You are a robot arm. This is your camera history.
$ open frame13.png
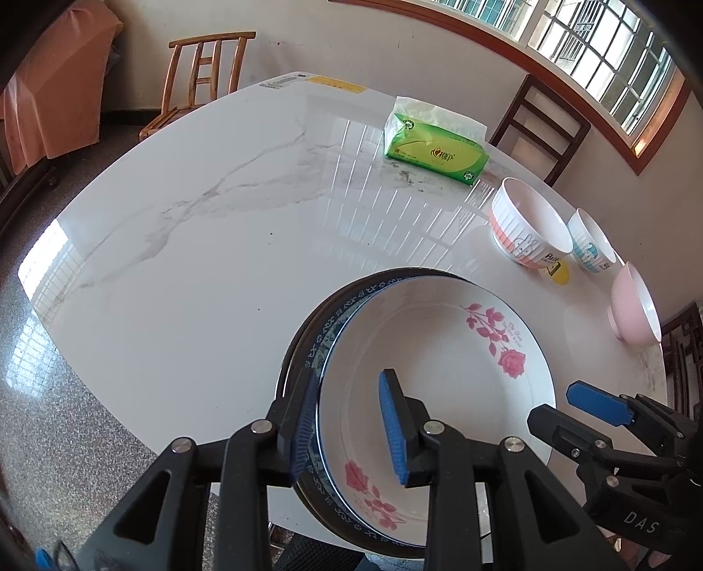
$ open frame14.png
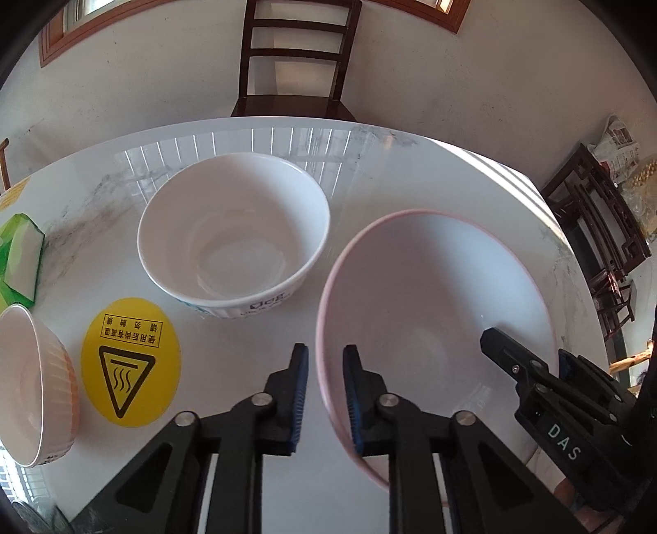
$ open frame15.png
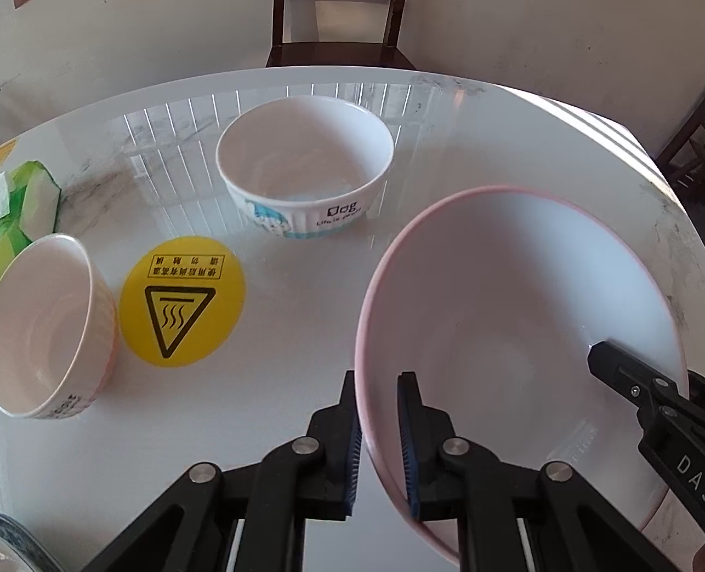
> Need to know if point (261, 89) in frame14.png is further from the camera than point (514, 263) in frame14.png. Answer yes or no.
yes
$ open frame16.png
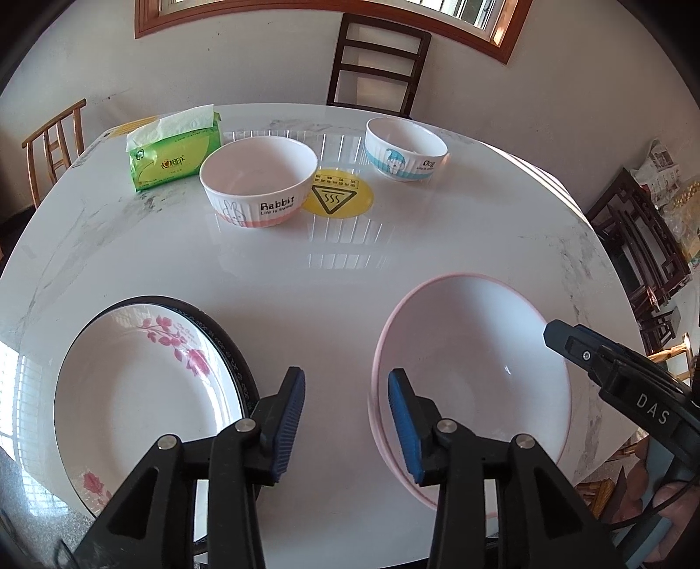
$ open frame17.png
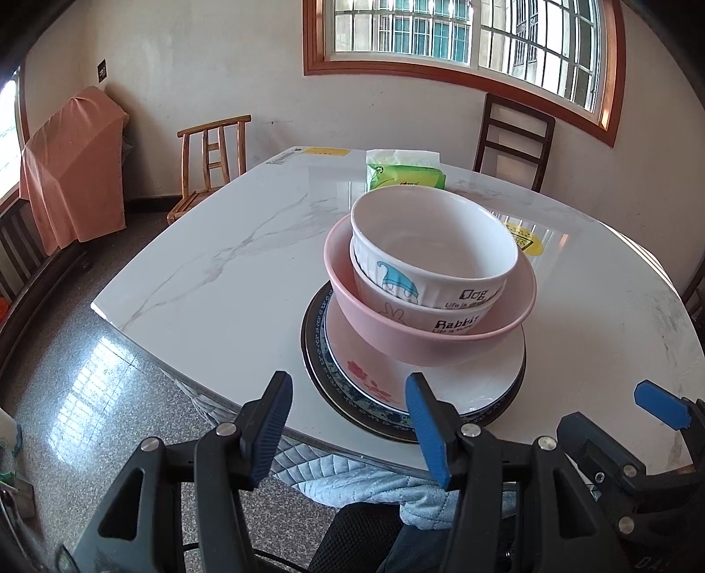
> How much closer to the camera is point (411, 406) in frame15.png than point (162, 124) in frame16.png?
139 mm
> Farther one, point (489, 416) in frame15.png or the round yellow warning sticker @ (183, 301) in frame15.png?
the round yellow warning sticker @ (183, 301) in frame15.png
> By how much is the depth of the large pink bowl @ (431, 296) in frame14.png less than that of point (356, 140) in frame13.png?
163 mm
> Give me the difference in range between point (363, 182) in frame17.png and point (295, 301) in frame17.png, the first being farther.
222 mm
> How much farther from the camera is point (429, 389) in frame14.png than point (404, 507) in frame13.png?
36 mm
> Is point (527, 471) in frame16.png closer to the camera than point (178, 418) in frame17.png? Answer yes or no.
yes
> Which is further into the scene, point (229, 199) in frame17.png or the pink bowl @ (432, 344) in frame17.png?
point (229, 199) in frame17.png
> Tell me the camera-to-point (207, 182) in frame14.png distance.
154 mm
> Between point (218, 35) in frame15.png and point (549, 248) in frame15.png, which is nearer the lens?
point (549, 248) in frame15.png
